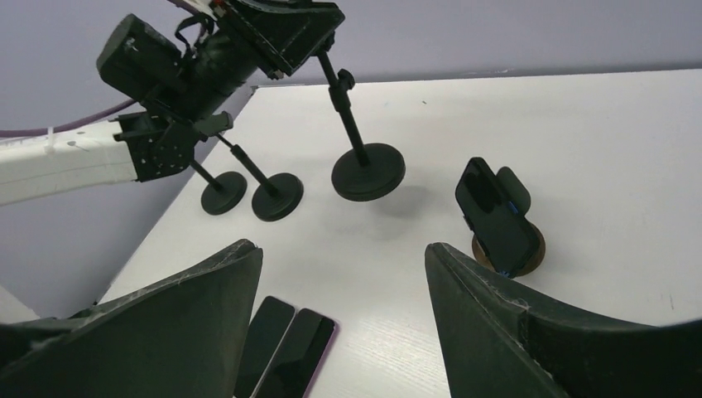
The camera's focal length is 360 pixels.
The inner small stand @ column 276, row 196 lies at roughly 0.708 meters from the camera.
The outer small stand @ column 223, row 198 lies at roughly 0.768 meters from the camera.
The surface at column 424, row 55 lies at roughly 0.746 meters from the camera.
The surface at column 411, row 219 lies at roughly 0.578 meters from the camera.
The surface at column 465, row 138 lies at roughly 0.634 meters from the camera.
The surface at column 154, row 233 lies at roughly 0.809 meters from the camera.
